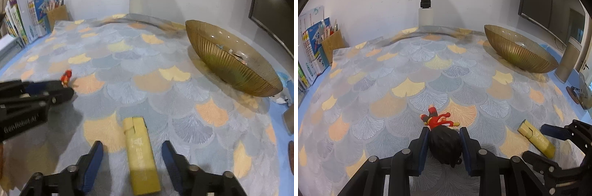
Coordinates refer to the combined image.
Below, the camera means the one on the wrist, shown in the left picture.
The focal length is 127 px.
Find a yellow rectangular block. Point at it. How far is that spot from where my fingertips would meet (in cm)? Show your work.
Where the fingertips would meet: pixel (132, 145), depth ~ 12.9 cm
Yellow rectangular block: pixel (140, 156), depth ~ 11.1 cm
Forward = object depth - fingertip depth = 11.1 - 12.9 = -1.8 cm
Right of the fingertips ~ 0.8 cm
Down from the fingertips ~ 0.6 cm
Distance = sqrt(forward**2 + right**2 + down**2) = sqrt((-1.8)**2 + 0.8**2 + 0.6**2) = 2.1 cm
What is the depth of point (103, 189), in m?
0.100
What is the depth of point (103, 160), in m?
0.118
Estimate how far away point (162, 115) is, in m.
0.151
